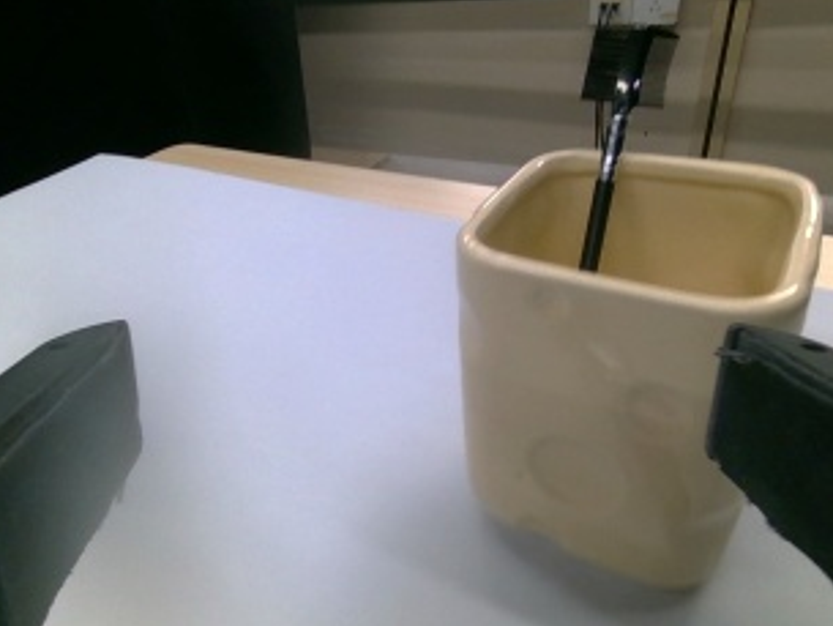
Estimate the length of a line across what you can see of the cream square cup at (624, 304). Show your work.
Actual span: about 12.7 cm
Edges: (564, 548), (662, 155)
Span in the image = sqrt((662 - 564)^2 + (548 - 155)^2) = 405 px
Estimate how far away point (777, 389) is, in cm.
6.9
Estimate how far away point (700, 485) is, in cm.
14.9
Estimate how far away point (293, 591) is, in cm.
19.7
